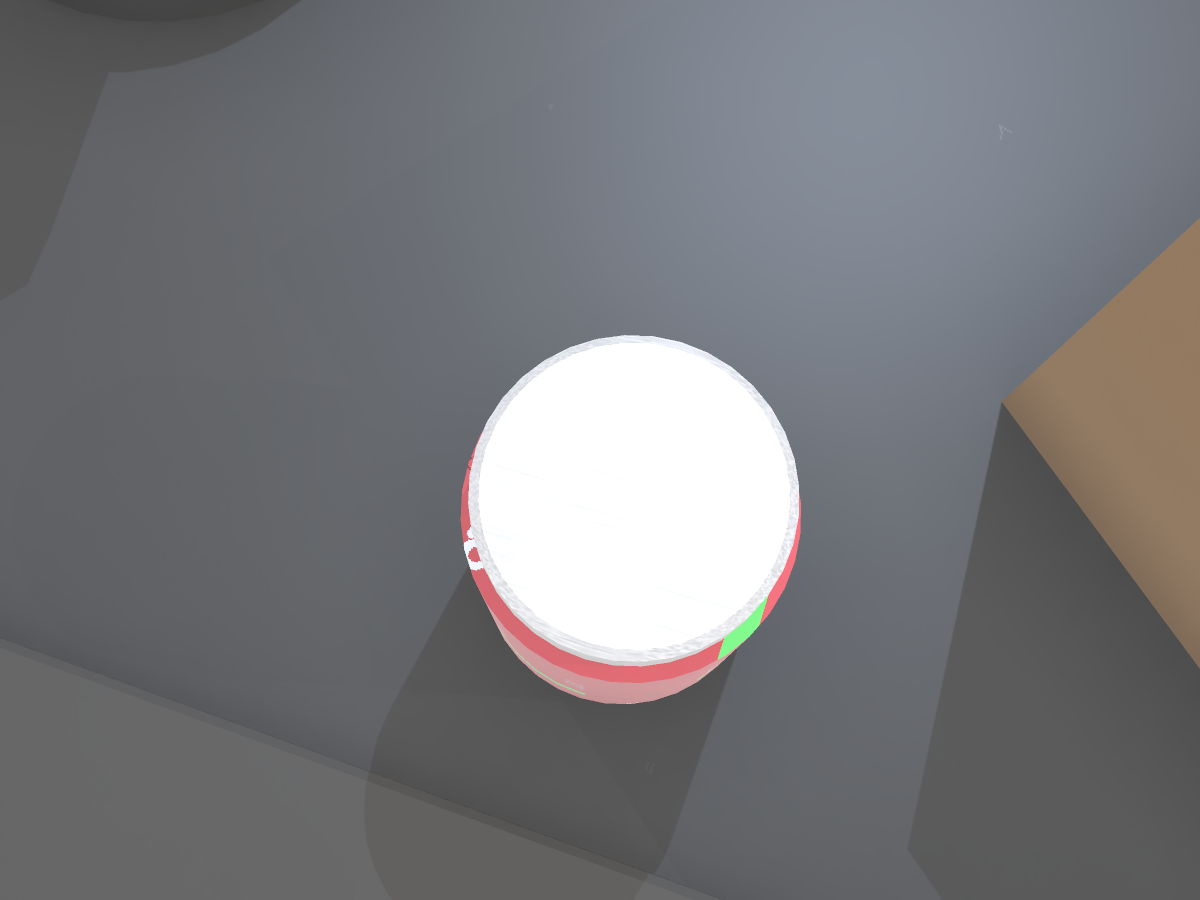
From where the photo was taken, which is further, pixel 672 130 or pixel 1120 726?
pixel 672 130

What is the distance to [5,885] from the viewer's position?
37.8cm

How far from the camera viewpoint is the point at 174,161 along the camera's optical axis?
1.393 feet

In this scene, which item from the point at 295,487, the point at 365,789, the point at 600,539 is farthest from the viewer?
the point at 295,487

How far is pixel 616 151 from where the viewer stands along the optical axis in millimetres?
426

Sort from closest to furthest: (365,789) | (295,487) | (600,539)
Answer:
(600,539) < (365,789) < (295,487)

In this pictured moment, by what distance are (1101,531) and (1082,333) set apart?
7.4 centimetres

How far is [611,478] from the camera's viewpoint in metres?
0.305

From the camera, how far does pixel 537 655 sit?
321mm

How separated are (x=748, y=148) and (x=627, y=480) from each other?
0.494 ft

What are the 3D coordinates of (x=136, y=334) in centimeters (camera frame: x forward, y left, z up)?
(41.6, 11.4, 2.8)

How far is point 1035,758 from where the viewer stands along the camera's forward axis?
1.305 feet

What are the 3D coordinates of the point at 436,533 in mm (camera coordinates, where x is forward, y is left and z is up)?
(407, 39, -20)

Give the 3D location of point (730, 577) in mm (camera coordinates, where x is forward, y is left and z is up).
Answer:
(301, -23, -23)

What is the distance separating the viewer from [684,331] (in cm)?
41.7

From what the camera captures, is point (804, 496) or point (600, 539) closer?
point (600, 539)

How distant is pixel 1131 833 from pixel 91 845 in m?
0.238

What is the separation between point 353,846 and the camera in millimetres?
380

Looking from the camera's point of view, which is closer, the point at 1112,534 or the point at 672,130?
the point at 1112,534

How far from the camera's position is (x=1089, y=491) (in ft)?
1.306

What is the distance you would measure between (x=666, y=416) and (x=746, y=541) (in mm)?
27

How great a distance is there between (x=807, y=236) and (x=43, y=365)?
19.1 cm
